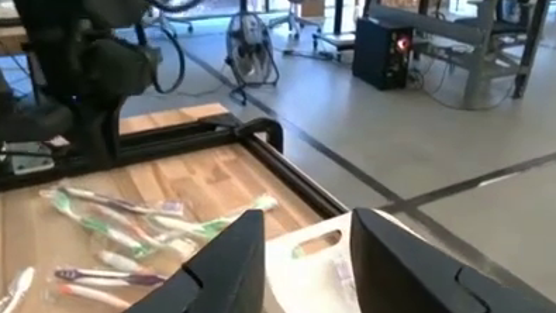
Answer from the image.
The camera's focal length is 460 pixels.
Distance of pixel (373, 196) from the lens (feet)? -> about 7.2 feet
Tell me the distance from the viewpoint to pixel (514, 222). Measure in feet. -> about 6.7 feet
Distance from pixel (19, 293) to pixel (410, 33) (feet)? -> about 11.0 feet
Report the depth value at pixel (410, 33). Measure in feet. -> about 11.1 feet
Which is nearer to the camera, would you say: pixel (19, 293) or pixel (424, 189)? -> pixel (19, 293)
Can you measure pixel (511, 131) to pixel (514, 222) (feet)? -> about 3.5 feet
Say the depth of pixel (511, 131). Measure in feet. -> about 9.5 feet
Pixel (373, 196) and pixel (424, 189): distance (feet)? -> about 0.9 feet
